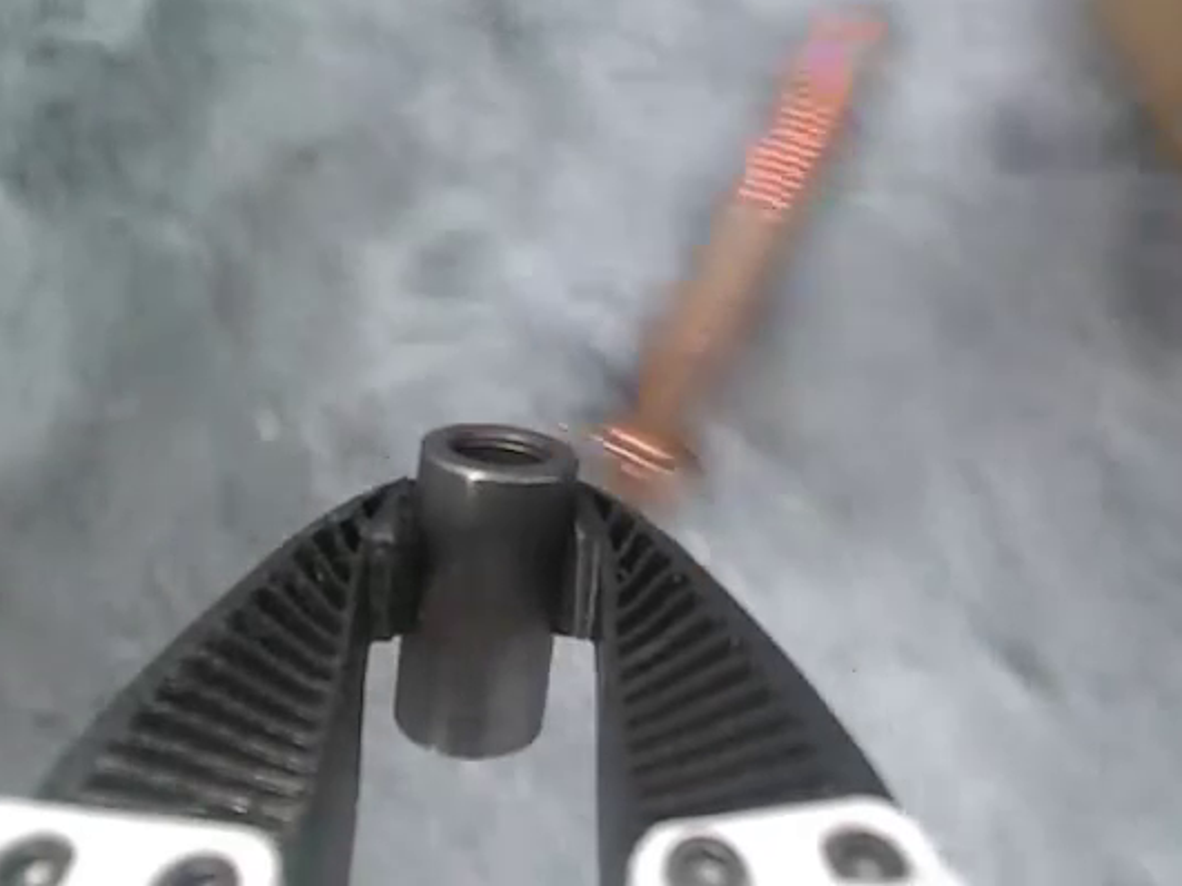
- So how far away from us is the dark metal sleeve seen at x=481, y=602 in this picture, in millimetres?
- Roughly 116 mm from the viewpoint.
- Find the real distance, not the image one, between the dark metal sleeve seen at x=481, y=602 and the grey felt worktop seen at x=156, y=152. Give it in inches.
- ~3.3 in
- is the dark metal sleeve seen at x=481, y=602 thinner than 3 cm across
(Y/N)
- Y
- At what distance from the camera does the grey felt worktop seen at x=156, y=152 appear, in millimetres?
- Estimated at 148 mm.
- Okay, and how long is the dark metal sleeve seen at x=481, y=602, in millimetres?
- 40 mm.
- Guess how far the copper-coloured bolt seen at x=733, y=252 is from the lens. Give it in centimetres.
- About 14.9 cm from the camera.
